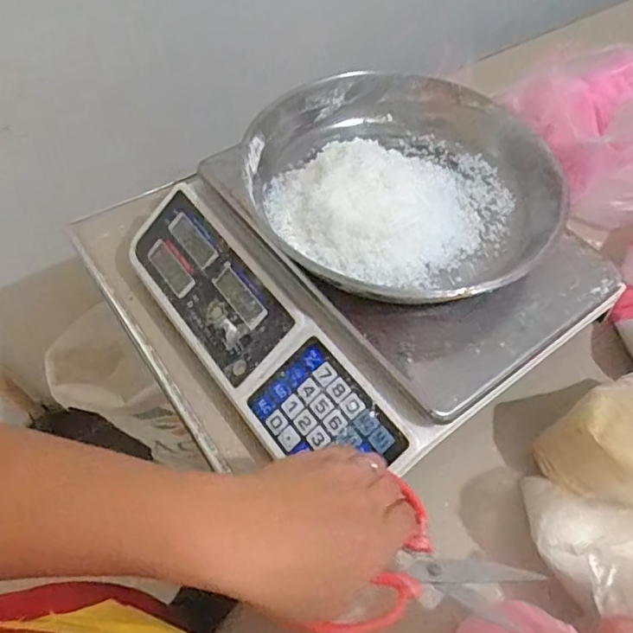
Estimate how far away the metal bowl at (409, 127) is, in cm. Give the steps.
Opposite edges: (245, 187), (567, 189)
Actual size ≈ 27.6 cm
Size in the image = √((567 − 245)² + (189 − 187)²) = 322 px
Focal length ≈ 560 px
Distance = focal length × actual size / size in the image = 560 × 27.6 / 322 = 48.0 cm
